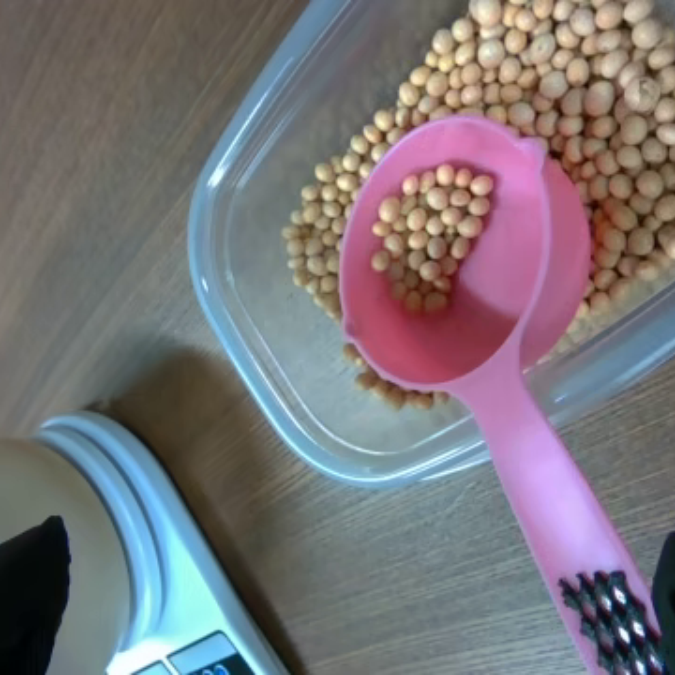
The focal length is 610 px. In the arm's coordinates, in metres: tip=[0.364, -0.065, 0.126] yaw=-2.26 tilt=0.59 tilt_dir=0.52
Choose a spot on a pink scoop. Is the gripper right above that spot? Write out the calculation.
Pink scoop: pixel (458, 349)
Going straight down, the gripper lands at: (495, 437)
Gap right in the picture ≈ -0.025 m
Gap up in the picture ≈ 0.010 m
Picture right, in the arm's axes = (cos(yaw), sin(yaw)) = (cos(-2.26), sin(-2.26)) = (-0.636, -0.772)
Picture up, in the arm's axes = (-sin(yaw), cos(yaw)) = (0.772, -0.636)
Move = gap right × picture right + gap up × picture up = -0.025 × (-0.636, -0.772) + 0.010 × (0.772, -0.636) = (0.024, 0.013) m
Target = tip + move = (0.364, -0.065) + (0.024, 0.013) = (0.388, -0.052) m
Length of the move = √(0.024² + 0.013²) = 0.027 m
Lined up (within 0.02 m)? 0.027 ≥ 0.02, so no
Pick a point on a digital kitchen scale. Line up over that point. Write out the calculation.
Digital kitchen scale: pixel (192, 636)
Going straight down, the gripper lands at: (495, 437)
Gap right in the picture ≈ -0.190 m
Gap up in the picture ≈ -0.183 m
Picture right, in the arm's axes = (cos(yaw), sin(yaw)) = (cos(-2.26), sin(-2.26)) = (-0.636, -0.772)
Picture up, in the arm's axes = (-sin(yaw), cos(yaw)) = (0.772, -0.636)
Move = gap right × picture right + gap up × picture up = -0.190 × (-0.636, -0.772) + (-0.183) × (0.772, -0.636) = (-0.020, 0.263) m
Target = tip + move = (0.364, -0.065) + (-0.020, 0.263) = (0.344, 0.198) m
Length of the move = √((-0.020)² + 0.263²) = 0.264 m
Lined up before the move (within 0.02 m)? 0.264 ≥ 0.02, so no
